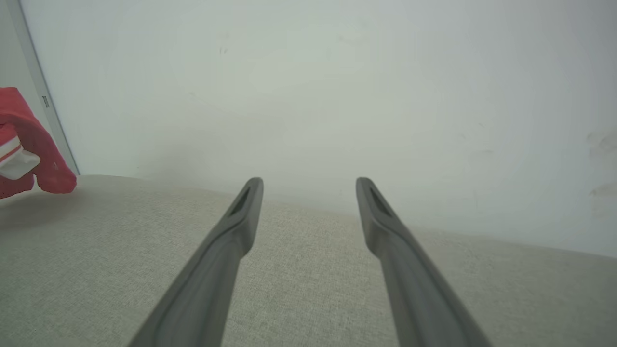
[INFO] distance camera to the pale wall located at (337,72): 46 cm
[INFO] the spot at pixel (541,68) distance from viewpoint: 36 cm
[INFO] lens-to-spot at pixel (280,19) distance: 46 cm
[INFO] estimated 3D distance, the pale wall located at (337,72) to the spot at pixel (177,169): 53 cm
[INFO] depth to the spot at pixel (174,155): 67 cm
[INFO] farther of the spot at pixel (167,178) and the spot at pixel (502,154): The spot at pixel (167,178)
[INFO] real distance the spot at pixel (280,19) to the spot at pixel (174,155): 47 cm
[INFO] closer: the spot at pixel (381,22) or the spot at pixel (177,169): The spot at pixel (381,22)
